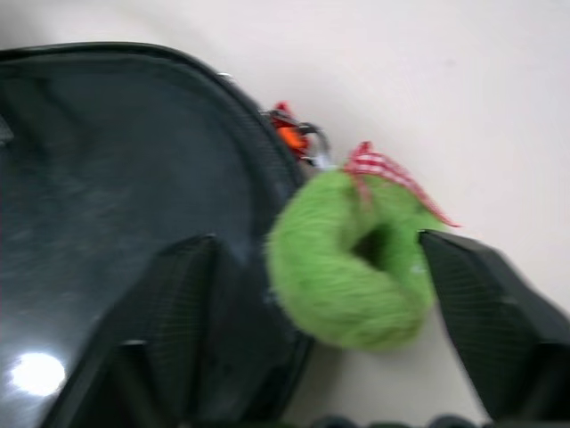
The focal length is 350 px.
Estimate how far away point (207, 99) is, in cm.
12.1
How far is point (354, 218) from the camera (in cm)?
9.9
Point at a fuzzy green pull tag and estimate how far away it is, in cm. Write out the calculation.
Position in the image: (352, 259)
Edge pixels: (296, 193), (423, 321)
Span in pixels = √((423 - 296)² + (321 - 193)²) = 180 px
Physical span ≈ 4.8 cm
Distance = focal length · physical span / span in pixels = 350 · 4.8 / 180 = 9.3 cm
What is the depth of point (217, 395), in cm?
8.9
